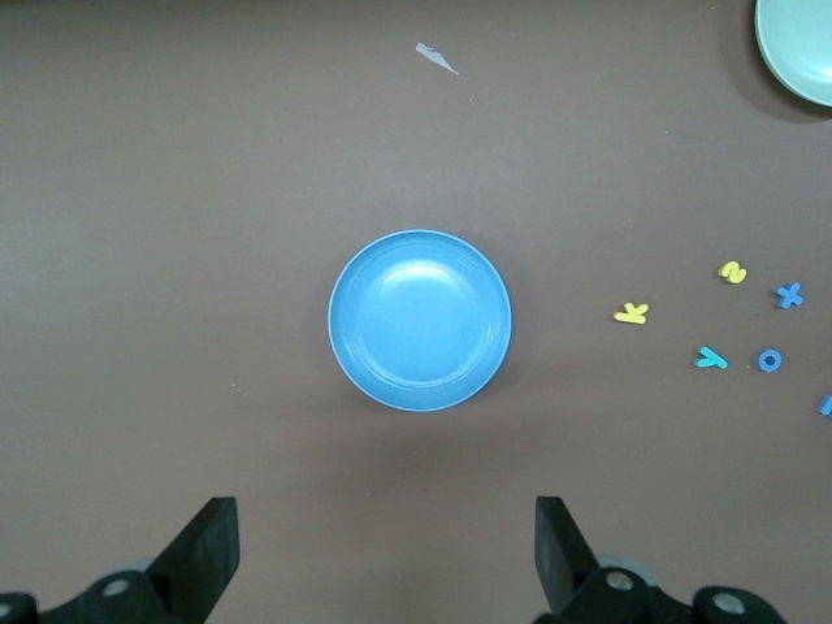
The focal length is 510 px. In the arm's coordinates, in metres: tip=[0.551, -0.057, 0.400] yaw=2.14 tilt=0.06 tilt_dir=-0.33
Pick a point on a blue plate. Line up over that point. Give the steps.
Blue plate: pixel (420, 308)
Where the gripper would land: (427, 328)
Error right in the image ≈ -0.008 m
Error up in the image ≈ 0.022 m
Image right, in the arm's axes = (cos(yaw), sin(yaw)) = (cos(2.14), sin(2.14)) = (-0.539, 0.842)
Image up, in the arm's axes = (-sin(yaw), cos(yaw)) = (-0.842, -0.539)
Move = error right × image right + error up × image up = -0.008 × (-0.539, 0.842) + 0.022 × (-0.842, -0.539) = (-0.014, -0.019) m
Goal = tip + move = (0.551, -0.057) + (-0.014, -0.019) = (0.537, -0.076) m
Length of the move = √((-0.014)² + (-0.019)²) = 0.024 m
Already lined up (within 0.02 m)? 0.024 ≥ 0.02, so no
